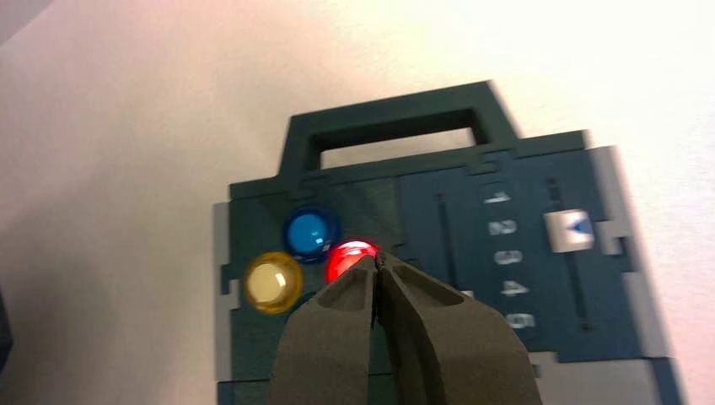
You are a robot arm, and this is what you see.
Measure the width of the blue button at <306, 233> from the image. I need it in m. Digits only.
0.021
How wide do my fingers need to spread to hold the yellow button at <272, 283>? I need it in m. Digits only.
0.031
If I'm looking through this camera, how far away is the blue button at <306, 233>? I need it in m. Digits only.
0.188
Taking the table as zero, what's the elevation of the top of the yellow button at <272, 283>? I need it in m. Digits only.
0.095
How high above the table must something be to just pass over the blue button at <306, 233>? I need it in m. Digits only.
0.094
